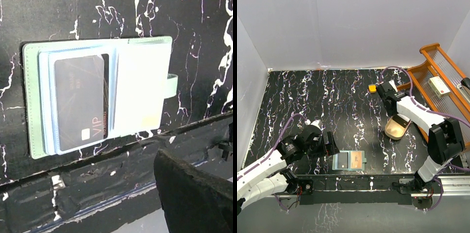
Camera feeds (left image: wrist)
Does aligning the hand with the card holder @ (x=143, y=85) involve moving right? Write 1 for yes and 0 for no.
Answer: 1
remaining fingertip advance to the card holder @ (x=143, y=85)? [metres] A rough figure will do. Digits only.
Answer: 0.11
